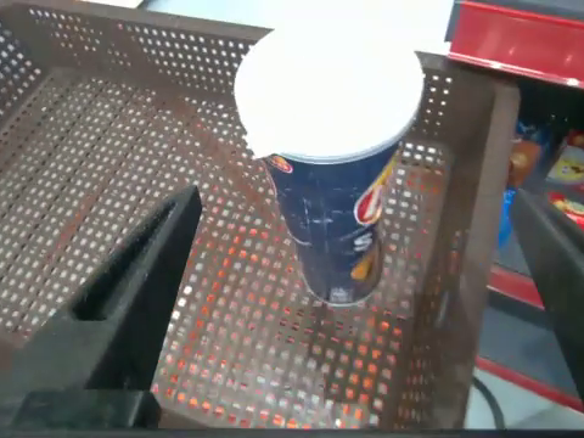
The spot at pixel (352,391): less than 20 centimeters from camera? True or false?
false

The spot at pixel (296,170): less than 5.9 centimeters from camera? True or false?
false

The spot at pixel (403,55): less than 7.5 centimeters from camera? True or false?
false

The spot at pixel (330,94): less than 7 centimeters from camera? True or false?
false

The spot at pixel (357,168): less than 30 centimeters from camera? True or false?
true

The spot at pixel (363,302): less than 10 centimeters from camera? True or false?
false

